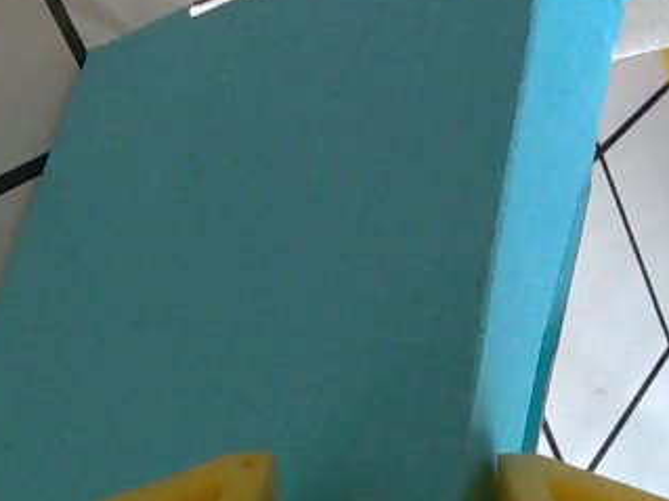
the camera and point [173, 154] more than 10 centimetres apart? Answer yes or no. Yes.
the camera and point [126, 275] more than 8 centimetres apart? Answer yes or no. Yes.
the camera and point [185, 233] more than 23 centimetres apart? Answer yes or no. No.
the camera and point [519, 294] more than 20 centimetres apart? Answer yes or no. No.
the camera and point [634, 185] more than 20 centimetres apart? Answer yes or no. Yes.
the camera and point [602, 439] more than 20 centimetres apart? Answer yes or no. Yes.
